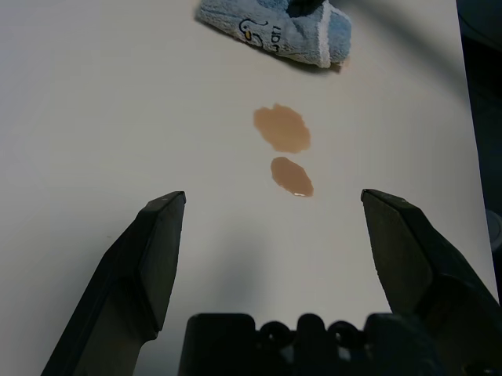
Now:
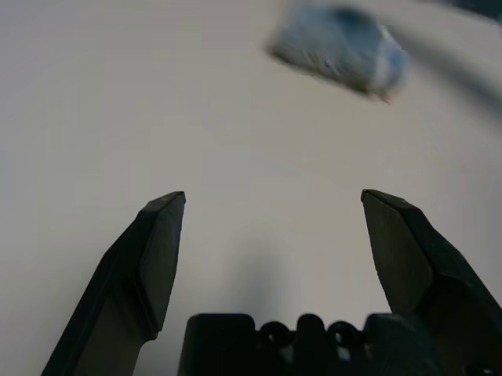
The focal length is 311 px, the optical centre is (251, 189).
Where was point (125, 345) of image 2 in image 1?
on the gripper
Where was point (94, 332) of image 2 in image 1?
on the gripper
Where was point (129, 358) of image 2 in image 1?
on the gripper
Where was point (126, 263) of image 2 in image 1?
on the gripper
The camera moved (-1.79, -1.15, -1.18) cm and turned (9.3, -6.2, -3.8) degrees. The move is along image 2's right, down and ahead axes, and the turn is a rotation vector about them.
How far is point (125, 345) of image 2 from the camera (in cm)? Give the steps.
Same point in image 1: it moves with the camera, so can't triangulate
Depth ≈ 7.7 cm
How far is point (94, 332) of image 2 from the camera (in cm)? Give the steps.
Same point in image 1: it moves with the camera, so can't triangulate
Depth ≈ 6.4 cm
